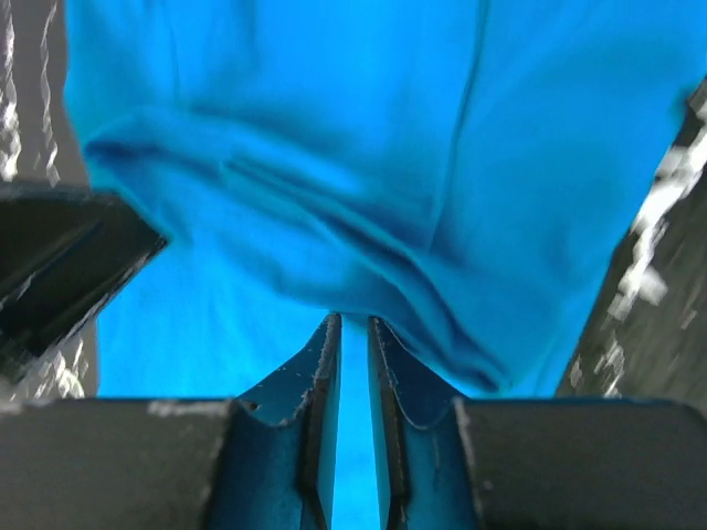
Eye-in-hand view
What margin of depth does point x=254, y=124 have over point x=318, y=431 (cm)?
10.3 cm
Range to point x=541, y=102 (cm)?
13.8 cm
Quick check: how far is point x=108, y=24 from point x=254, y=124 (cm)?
9.1 cm
